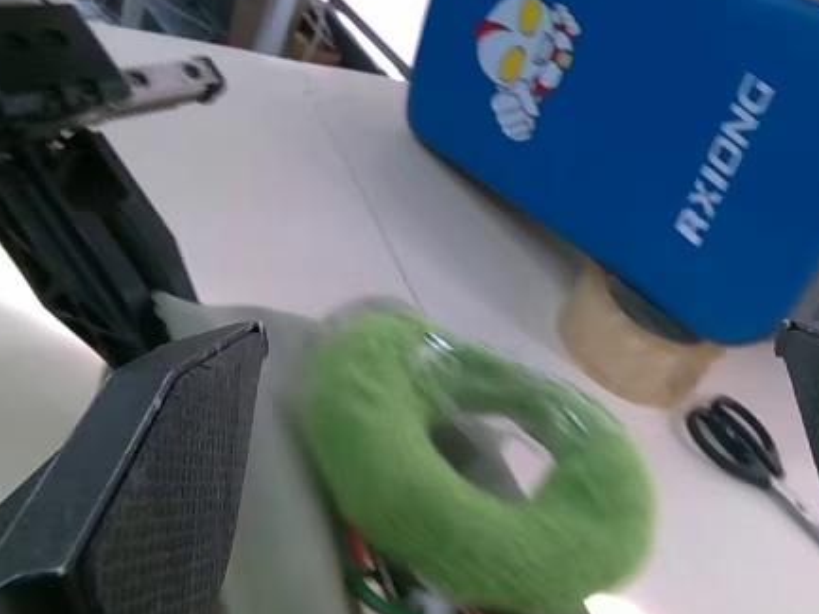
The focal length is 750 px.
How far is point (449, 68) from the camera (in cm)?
57.4
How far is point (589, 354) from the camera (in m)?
0.480
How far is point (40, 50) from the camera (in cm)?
17.7
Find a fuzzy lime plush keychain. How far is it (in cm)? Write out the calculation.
Position in the image: (392, 376)
Opposite edges: (305, 397), (644, 556)
Size in pixels = √((644 − 305)² + (556 − 397)²) = 374 px
Physical size ≈ 7.9 cm
Distance = focal length × physical size ÷ size in pixels = 750 × 7.9 ÷ 374 = 15.8 cm
